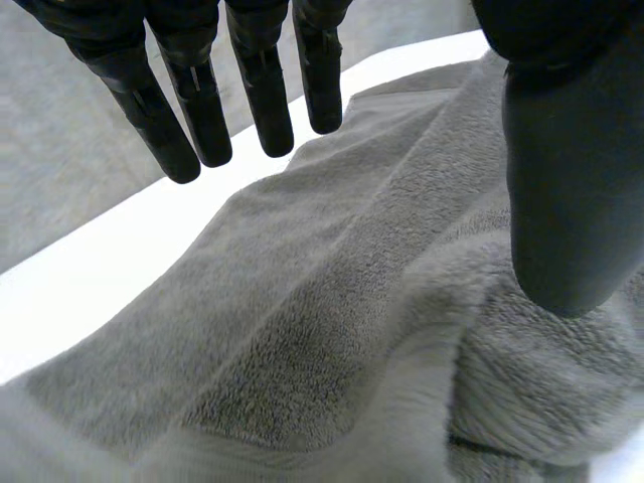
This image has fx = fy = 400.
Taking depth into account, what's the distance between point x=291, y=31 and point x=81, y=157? Estimated: 46.4 cm.
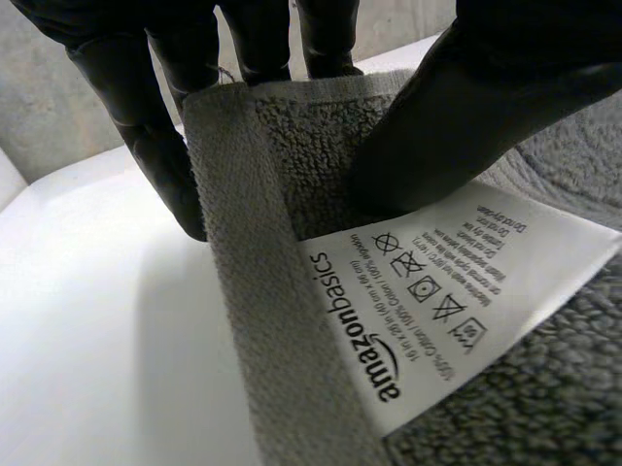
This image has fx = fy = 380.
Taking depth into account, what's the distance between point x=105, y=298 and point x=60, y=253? Estimated: 8.9 cm.
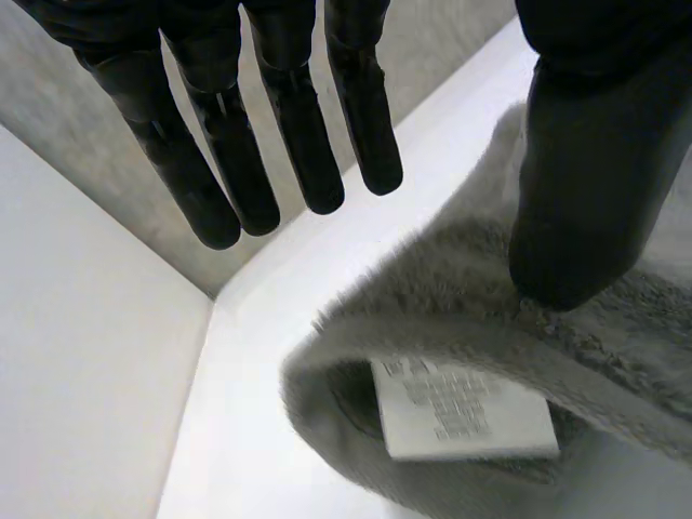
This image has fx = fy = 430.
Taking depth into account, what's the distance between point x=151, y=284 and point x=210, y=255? Estimated: 11.8 cm.
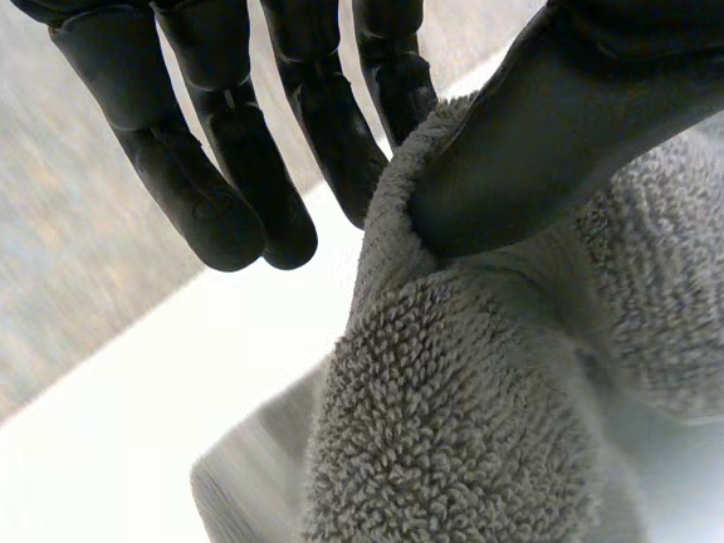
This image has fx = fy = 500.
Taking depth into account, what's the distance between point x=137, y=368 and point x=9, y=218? Estimated: 21.7 cm.
